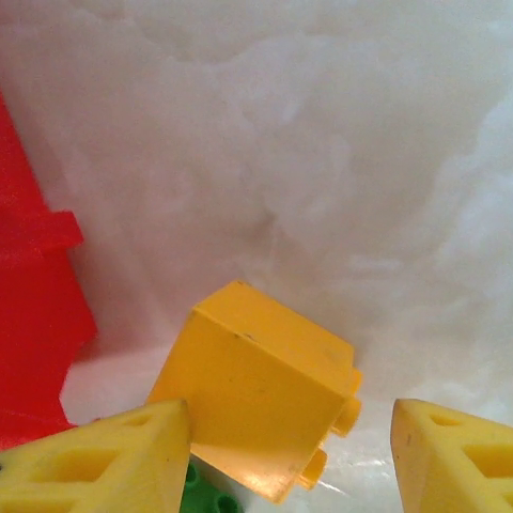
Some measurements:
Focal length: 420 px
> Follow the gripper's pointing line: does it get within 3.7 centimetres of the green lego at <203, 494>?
no
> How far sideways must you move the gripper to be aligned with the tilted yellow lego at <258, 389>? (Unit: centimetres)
left: 0.7 centimetres
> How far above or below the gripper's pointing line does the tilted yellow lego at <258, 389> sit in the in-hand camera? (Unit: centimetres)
up: 0.9 centimetres
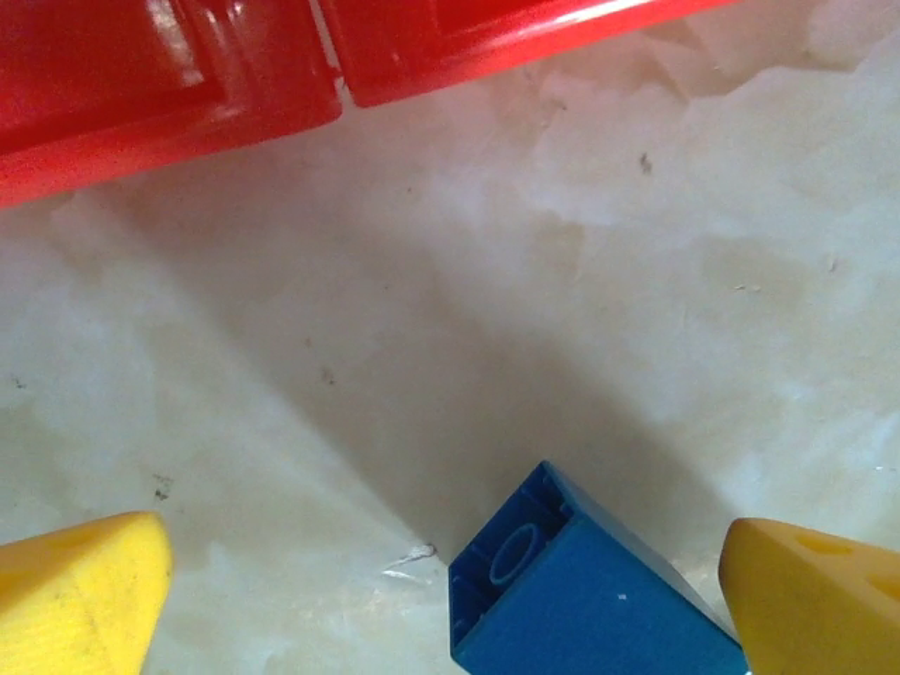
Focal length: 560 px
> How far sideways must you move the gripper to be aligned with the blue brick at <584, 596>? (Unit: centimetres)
right: 2.2 centimetres
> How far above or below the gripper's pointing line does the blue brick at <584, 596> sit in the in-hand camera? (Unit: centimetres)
down: 0.3 centimetres
